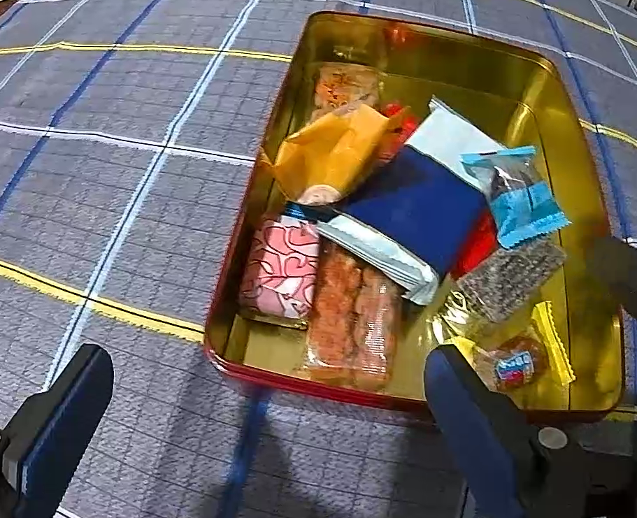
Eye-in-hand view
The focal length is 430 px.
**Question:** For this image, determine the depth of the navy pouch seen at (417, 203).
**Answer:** Its depth is about 0.20 m.

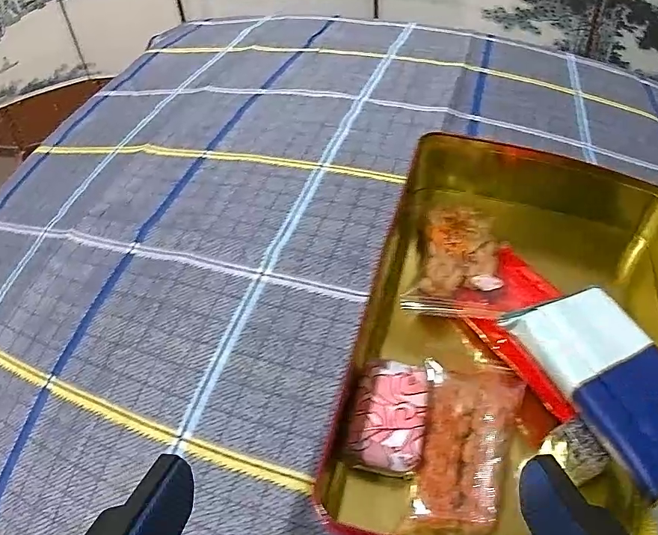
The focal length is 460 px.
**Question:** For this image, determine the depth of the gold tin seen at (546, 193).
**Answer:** Its depth is about 0.28 m.

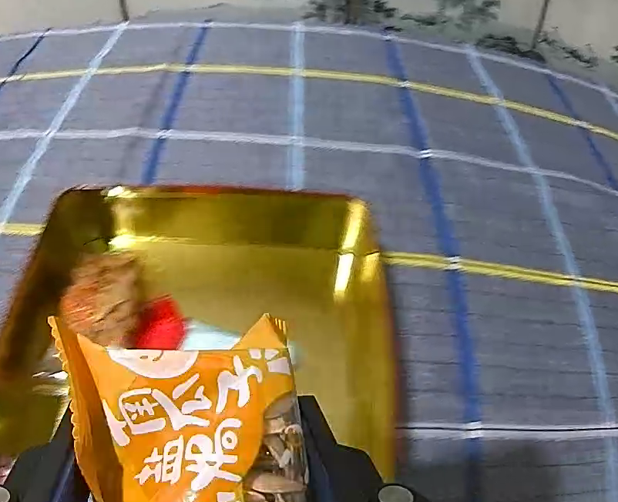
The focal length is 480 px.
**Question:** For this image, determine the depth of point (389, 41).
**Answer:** Its depth is about 0.50 m.

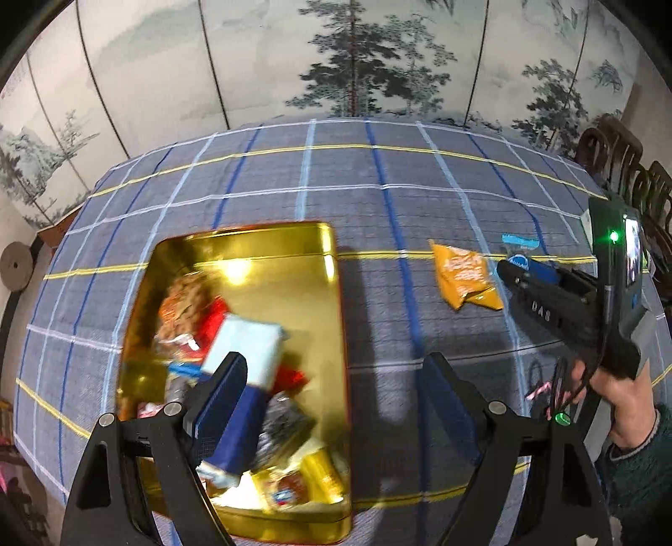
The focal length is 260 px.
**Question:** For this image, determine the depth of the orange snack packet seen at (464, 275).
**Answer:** Its depth is about 0.21 m.

